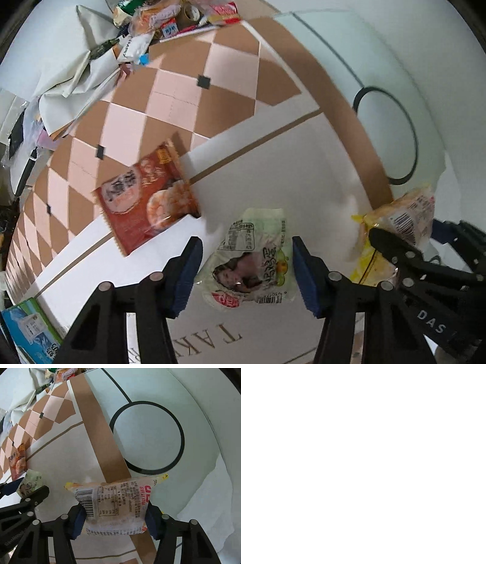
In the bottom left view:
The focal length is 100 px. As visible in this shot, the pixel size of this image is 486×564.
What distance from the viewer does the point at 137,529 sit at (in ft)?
0.30

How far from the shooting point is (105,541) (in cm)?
12.7

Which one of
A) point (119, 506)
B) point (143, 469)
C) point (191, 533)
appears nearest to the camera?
point (191, 533)

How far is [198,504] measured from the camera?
0.13 m

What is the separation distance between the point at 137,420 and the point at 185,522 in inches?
5.32

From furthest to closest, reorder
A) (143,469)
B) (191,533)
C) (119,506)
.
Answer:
1. (143,469)
2. (119,506)
3. (191,533)

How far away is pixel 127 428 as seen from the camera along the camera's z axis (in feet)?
0.44

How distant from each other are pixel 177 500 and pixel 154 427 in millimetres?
110

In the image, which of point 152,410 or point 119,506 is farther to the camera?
point 152,410

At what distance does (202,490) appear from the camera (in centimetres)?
12.7

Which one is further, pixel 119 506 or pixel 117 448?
pixel 117 448

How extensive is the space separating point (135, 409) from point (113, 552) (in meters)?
0.23

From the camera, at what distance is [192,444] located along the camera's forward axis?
0.13m

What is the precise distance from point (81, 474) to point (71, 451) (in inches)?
1.38

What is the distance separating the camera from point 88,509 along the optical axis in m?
0.09

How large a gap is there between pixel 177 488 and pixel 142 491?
0.230 ft

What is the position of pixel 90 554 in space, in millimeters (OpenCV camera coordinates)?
(-49, 152, 126)

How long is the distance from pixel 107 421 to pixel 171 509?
0.15 meters

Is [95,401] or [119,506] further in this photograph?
[95,401]

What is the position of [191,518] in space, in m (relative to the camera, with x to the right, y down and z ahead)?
(0.117, 0.084, 0.124)

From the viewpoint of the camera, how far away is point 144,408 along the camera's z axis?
0.14 meters

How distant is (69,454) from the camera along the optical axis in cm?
13.5

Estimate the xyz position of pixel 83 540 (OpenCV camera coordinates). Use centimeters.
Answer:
(-5.9, 12.1, 12.8)
